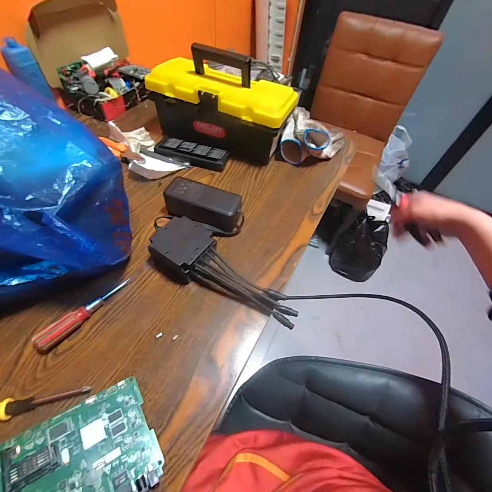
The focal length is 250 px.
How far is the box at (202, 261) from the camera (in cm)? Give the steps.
Edge pixels: (148, 249), (298, 312)
True size ~ 23.7 cm
Size in the image = sqrt((298 - 148)**2 + (312 - 249)**2) = 163 px
Distance from the camera = focal length * true size / size in the image = 250 * 23.7 / 163 = 36.3 cm
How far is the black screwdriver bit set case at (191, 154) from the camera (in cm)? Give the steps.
Edge pixels: (156, 144), (226, 162)
True size ~ 15.6 cm
Size in the image = sqrt((226 - 156)**2 + (162 - 144)**2) = 72 px
Distance from the camera = focal length * true size / size in the image = 250 * 15.6 / 72 = 54.2 cm
